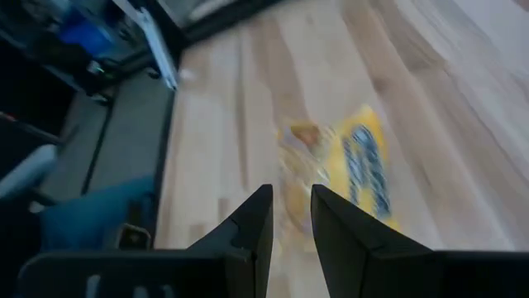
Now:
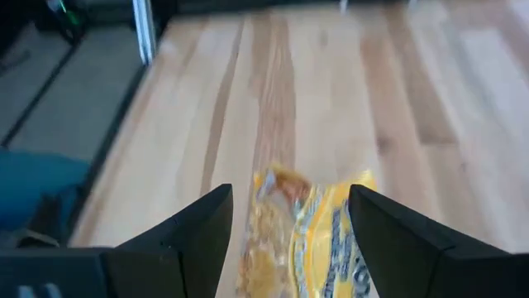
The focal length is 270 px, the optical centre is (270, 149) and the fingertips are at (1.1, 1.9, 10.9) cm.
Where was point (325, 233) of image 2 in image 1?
[340, 159]
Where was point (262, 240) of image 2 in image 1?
[293, 176]
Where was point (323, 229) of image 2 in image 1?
[338, 157]
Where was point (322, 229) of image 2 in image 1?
[337, 157]
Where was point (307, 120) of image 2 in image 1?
[311, 88]
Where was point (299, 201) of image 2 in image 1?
[315, 142]
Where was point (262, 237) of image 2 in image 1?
[292, 173]
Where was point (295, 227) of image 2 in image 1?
[316, 160]
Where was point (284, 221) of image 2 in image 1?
[306, 158]
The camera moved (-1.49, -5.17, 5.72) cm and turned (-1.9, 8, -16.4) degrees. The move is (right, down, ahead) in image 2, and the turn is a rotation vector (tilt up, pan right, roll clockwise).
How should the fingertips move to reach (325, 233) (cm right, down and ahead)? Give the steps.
In image 1: (340, 159)
Lens distortion: small
Without the rotation = (340, 159) rotated by (1.9, -8, 16.4) degrees = (297, 164)
Parallax in y = 164 - 233 = -69 px
Pixels from centre = 164 - 149 = 15 px
Depth = (focal length * move down - pixels from centre * move ahead) / parallax = (270 * (-5.17) - 15 * 5.72) / (-69) = (-1395.9 - 85.8) / (-69) = -1481.7 / (-69) = 21.5 cm
Right of the camera = (x - centre x) * depth / focal length = (325 - 270) * 21.5 / 270 = 4.4 cm
Down from the camera = (y - centre y) * depth / focal length = (233 - 149) * 21.5 / 270 = 6.7 cm
From the fingertips = (right, down, depth) - fingertips = (4.4, 6.7, 21.5) - (1.1, 1.9, 10.9) = (3.3, 4.8, 10.6) cm
Would the fingertips close on that exact spot? no
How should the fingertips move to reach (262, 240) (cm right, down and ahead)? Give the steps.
In image 1: (293, 176)
Lens distortion: small
Without the rotation = (293, 176) rotated by (1.9, -8, 16.4) degrees = (248, 167)
Parallax in y = 167 - 240 = -73 px
Pixels from centre = 167 - 149 = 18 px
Depth = (focal length * move down - pixels from centre * move ahead) / parallax = (270 * (-5.17) - 18 * 5.72) / (-73) = (-1395.9 - 102.96) / (-73) = -1498.86 / (-73) = 20.5 cm
Right of the camera = (x - centre x) * depth / focal length = (262 - 270) * 20.5 / 270 = -0.6 cm
Down from the camera = (y - centre y) * depth / focal length = (240 - 149) * 20.5 / 270 = 6.9 cm
From the fingertips = (right, down, depth) - fingertips = (-0.6, 6.9, 20.5) - (1.1, 1.9, 10.9) = (-1.7, 5.0, 9.6) cm
Would the fingertips close on that exact spot? no
